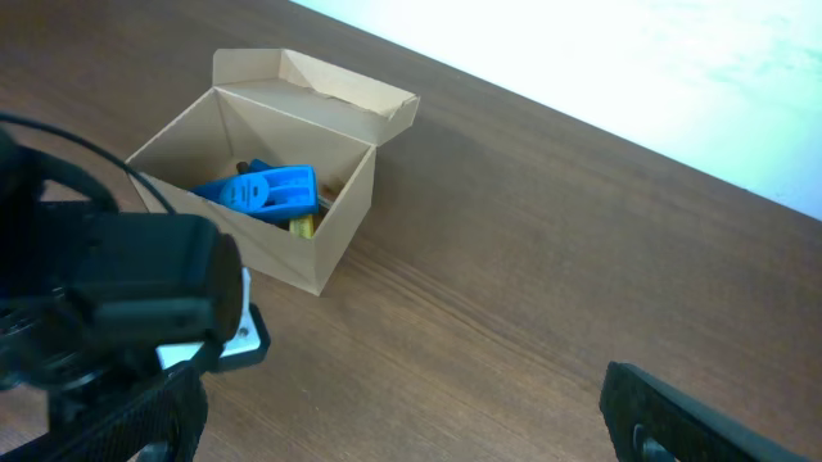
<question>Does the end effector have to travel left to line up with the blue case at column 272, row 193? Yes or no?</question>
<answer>Yes.</answer>
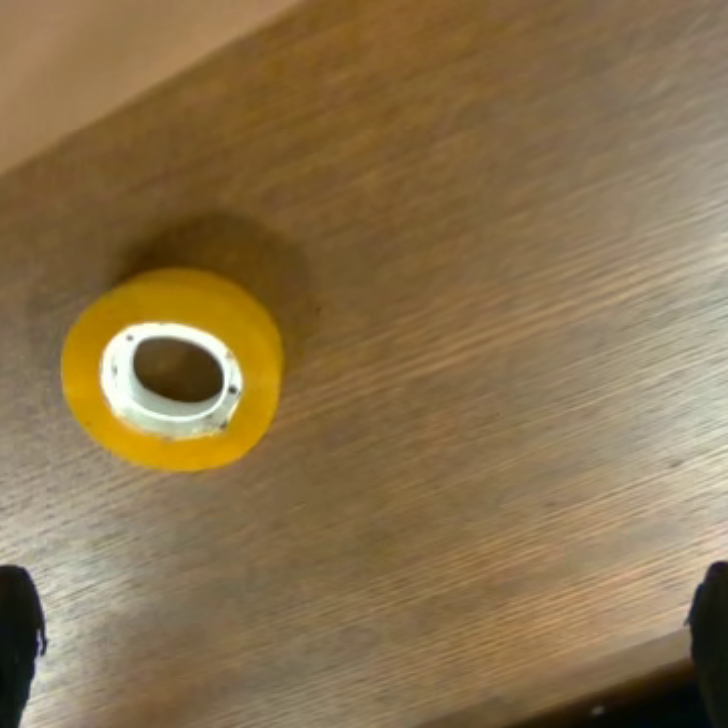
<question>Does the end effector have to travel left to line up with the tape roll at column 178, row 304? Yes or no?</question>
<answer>Yes.</answer>
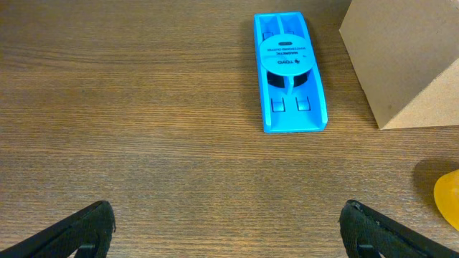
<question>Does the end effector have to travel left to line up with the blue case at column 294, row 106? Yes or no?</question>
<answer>No.</answer>
